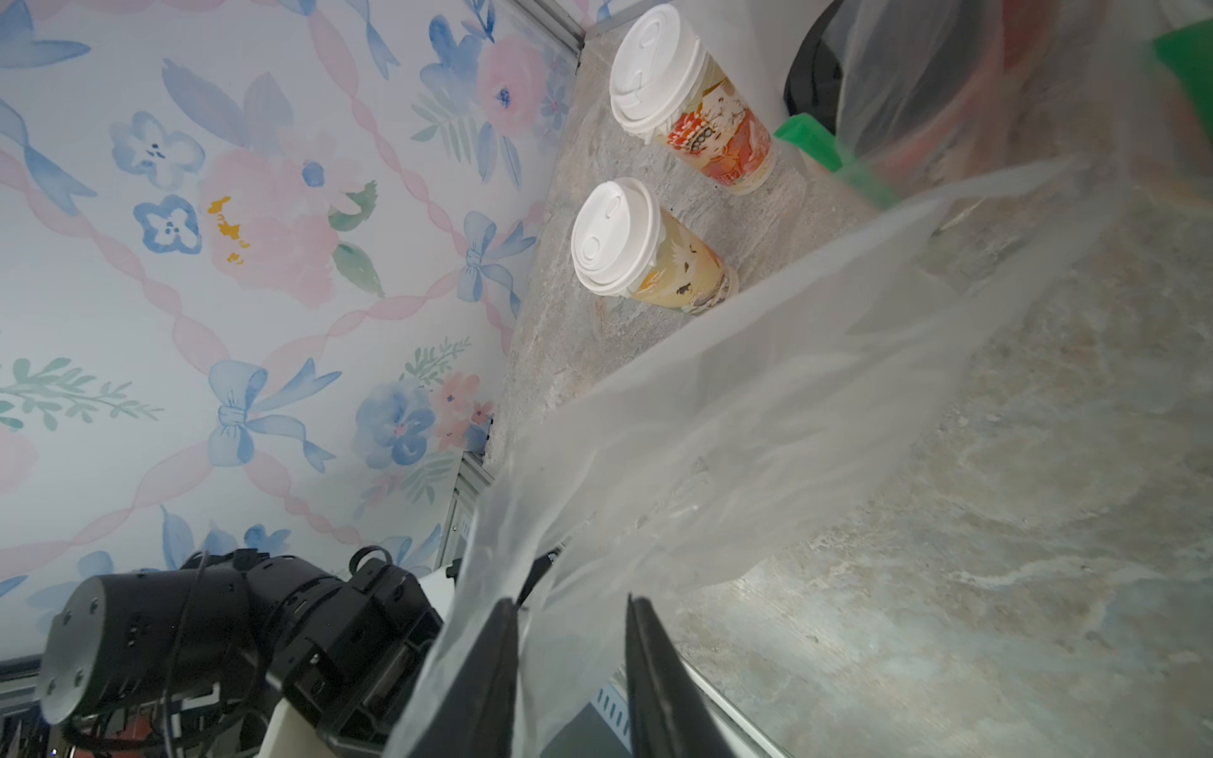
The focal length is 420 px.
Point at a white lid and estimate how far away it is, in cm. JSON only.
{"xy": [616, 227], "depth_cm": 33.4}
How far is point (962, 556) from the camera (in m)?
0.300
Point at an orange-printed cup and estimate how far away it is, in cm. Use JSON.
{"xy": [676, 101], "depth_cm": 32.6}
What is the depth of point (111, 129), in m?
0.451
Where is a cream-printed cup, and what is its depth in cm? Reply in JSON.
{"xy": [642, 259], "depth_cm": 33.0}
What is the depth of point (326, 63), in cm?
55.4
